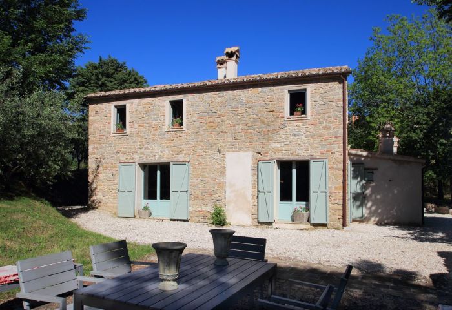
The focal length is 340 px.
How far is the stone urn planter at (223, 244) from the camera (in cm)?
331.4
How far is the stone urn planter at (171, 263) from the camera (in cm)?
248.8
